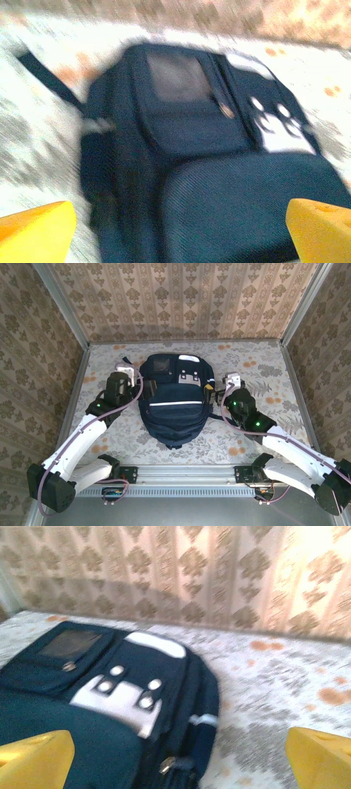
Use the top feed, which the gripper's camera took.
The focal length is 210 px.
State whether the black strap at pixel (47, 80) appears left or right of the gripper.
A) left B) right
A
